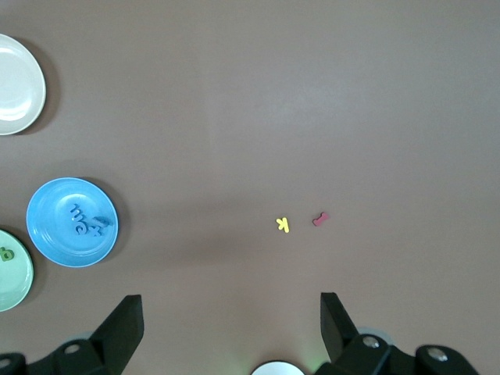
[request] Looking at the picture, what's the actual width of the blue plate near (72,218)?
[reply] 7.6 inches.
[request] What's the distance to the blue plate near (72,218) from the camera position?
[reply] 26.0 inches.
